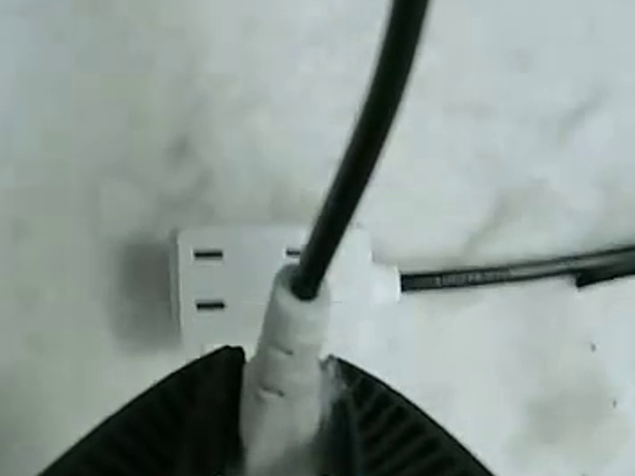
Query: Please report the distance between the lens and the socket block at <214, 282>. Measure in inches. Tell me briefly.
Result: Approximately 8.0 inches.
Query: How far is the spot at <2, 314> from where the picture was taken, in inches? Tell me briefly.
Result: 8.2 inches, roughly.
Query: What's the distance to the spot at <334, 0> from the camera position, in inches? Tell me briefly.
Result: Around 9.7 inches.
Query: Need depth of the spot at <209, 243> from the camera. Measure in inches. Tell me briefly.
Result: It's roughly 8.1 inches from the lens.
Query: Report the point-to-point distance between the socket block at <214, 282> and the spot at <334, 0>. Measure in inches. Tell me briefly.
Result: Around 3.8 inches, point to point.
Query: Let me know the depth of the spot at <589, 450>. Measure in inches. Tell me briefly.
Result: Roughly 8.4 inches from the viewpoint.
